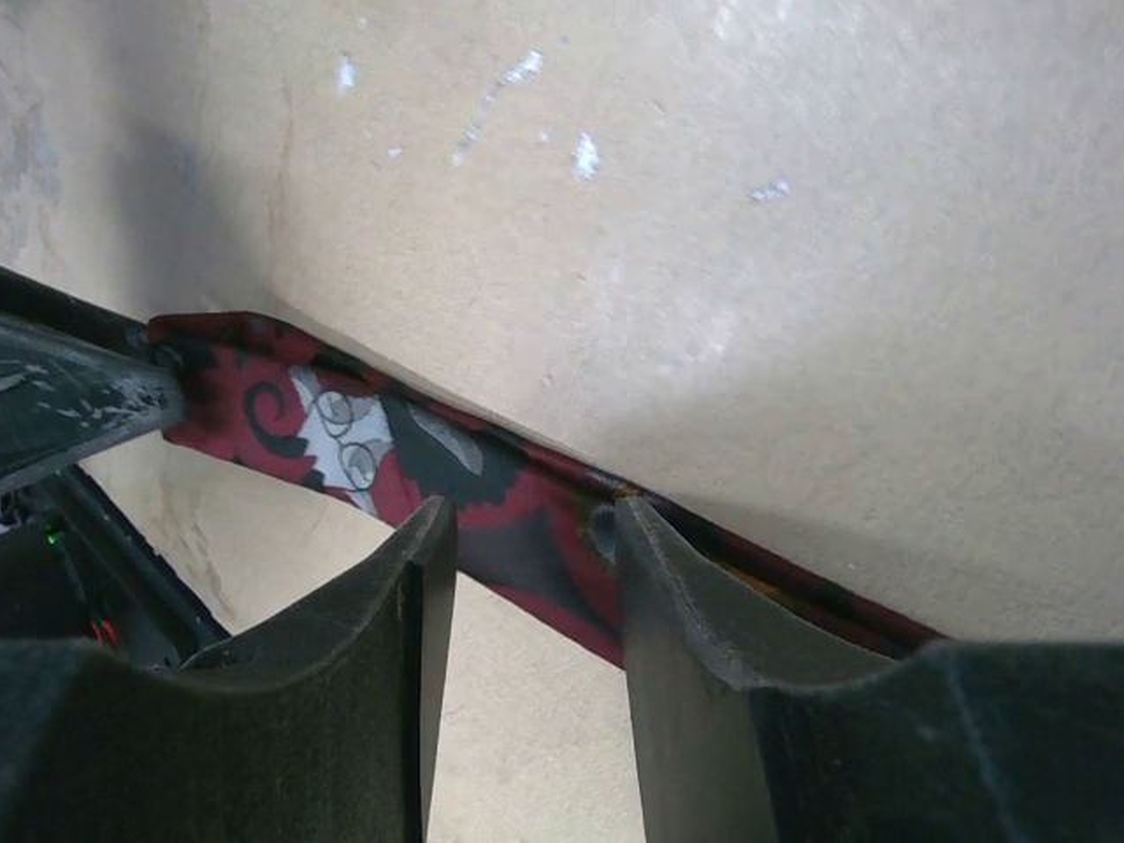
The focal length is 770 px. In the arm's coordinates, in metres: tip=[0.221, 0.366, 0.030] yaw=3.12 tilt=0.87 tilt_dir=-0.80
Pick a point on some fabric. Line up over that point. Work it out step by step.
Fabric: pixel (297, 413)
Spot straight below the gripper: (572, 493)
Offset right in the picture ≈ -0.083 m
Offset up in the picture ≈ 0.003 m
Picture right, in the arm's axes = (cos(yaw), sin(yaw)) = (cos(3.12), sin(3.12)) = (-1.000, 0.022)
Picture up, in the arm's axes = (-sin(yaw), cos(yaw)) = (-0.022, -1.000)
Move = offset right * picture right + offset up * picture up = -0.083 * (-1.000, 0.022) + 0.003 * (-0.022, -1.000) = (0.083, -0.005) m
Target = tip + move = (0.221, 0.366) + (0.083, -0.005) = (0.304, 0.361) m
Distance to move = sqrt(0.083^2 + (-0.005)^2) = 0.083 m
Lined up already (within 0.02 m)? 0.083 >= 0.02, so no
